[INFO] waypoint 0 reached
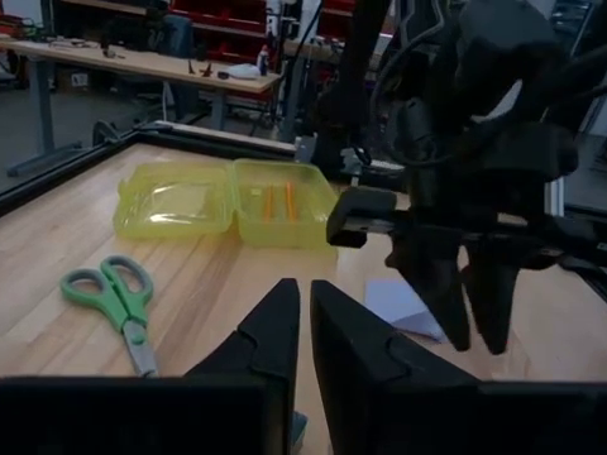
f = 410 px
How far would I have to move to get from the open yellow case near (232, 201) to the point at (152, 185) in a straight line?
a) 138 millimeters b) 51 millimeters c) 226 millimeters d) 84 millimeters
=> a
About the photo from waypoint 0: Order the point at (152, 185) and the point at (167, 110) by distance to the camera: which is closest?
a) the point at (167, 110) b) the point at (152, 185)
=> b
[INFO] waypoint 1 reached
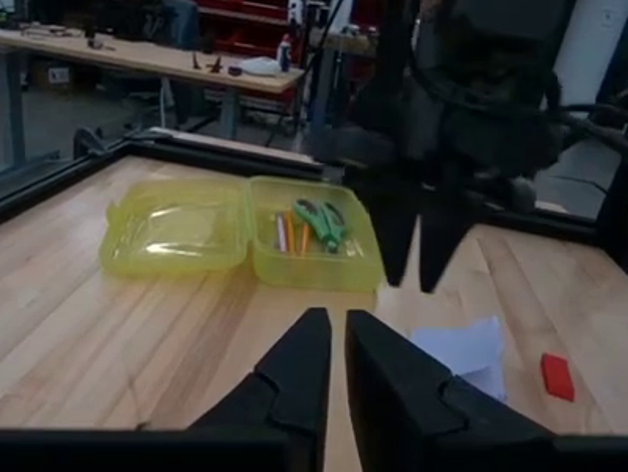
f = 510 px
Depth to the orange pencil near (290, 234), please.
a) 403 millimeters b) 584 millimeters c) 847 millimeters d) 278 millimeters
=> b
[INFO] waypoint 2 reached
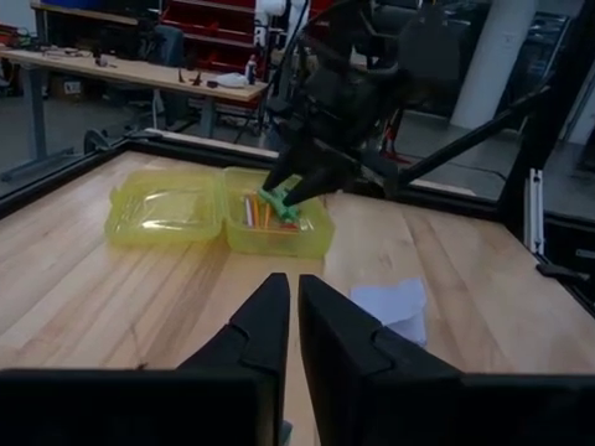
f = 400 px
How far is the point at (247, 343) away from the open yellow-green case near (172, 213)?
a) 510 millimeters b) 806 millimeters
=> a
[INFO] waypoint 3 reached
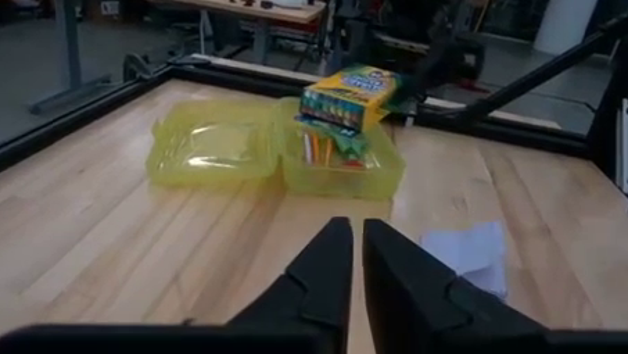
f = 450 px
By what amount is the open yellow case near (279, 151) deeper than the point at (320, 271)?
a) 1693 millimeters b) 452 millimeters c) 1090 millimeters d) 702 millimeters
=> b
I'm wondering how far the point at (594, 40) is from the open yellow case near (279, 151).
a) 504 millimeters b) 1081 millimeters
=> a
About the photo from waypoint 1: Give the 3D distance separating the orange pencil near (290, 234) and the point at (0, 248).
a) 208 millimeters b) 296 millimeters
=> b
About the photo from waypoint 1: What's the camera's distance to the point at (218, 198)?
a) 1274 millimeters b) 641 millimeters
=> b
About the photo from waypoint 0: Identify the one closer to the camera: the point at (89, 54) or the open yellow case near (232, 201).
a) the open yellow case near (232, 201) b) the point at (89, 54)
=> a
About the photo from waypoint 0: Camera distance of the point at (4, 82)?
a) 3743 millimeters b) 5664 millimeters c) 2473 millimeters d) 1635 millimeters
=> a
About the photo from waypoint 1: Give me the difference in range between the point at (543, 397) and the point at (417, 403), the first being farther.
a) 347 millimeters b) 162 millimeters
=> a
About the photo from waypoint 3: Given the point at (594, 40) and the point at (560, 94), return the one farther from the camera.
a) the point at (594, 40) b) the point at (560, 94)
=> b
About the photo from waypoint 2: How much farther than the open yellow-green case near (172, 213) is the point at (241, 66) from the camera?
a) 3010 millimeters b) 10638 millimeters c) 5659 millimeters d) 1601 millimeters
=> a
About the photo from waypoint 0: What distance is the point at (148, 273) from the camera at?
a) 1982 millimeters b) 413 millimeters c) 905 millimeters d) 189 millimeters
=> b
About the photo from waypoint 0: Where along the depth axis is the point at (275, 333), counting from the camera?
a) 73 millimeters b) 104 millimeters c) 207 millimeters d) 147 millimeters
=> a
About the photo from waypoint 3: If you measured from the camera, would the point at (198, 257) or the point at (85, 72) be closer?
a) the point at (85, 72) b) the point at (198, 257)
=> b
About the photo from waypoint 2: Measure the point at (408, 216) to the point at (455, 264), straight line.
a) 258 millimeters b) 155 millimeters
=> b
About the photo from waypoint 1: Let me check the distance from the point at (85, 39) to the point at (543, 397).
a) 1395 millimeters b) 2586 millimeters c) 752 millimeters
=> b
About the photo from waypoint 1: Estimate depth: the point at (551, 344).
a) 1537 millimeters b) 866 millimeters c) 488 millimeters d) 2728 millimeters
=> c
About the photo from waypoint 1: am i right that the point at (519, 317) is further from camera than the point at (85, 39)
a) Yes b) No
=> b
